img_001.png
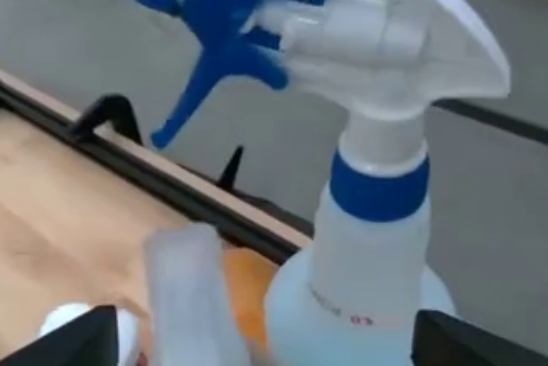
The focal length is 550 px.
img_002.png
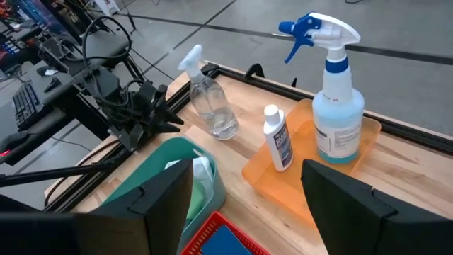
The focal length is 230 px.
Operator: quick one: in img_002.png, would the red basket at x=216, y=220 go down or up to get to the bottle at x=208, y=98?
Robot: Up.
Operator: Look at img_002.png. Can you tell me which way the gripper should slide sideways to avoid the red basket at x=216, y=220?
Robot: Right.
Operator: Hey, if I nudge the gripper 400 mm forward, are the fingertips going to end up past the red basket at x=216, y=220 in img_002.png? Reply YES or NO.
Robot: YES.
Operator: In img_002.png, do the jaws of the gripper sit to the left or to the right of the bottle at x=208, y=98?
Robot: Right.
